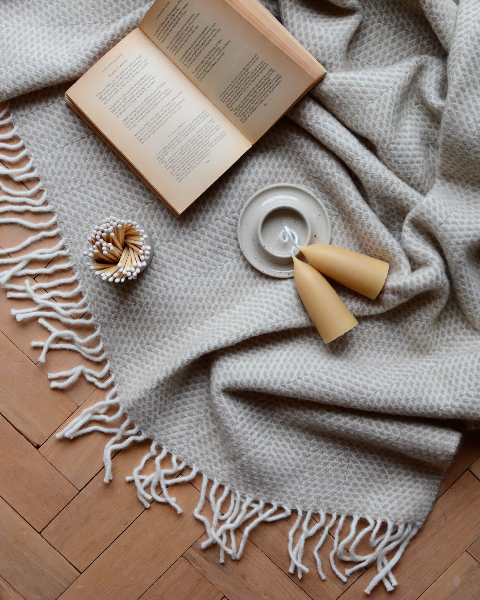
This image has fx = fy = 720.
Need to know how long the beeswax candle at (347, 267) is before moving on.
=> The actual length of the beeswax candle at (347, 267) is close to 4.0 in.
how long is the thing, the book page at (157, 120)
=> The span of the book page at (157, 120) along its longest direction is 7.4 in.
What depth would a depth sensor at the camera report for the book page at (157, 120)?
=> In camera coordinates, the book page at (157, 120) has a depth of 32.1 in.
Determine the physical width of the book page at (157, 120).
=> The book page at (157, 120) is approximately 4.4 in in width.
The beeswax candle at (347, 267) — depth?
=> The distance between the camera and the beeswax candle at (347, 267) comes out to 31.0 in.
I'm wondering whether the beeswax candle at (347, 267) is less wide than 3 in. True or false?
=> true
What's the camera depth reading for the speckled ceramic saucer?
=> Relative to the camera, the speckled ceramic saucer sits at a depth of 32.8 in.
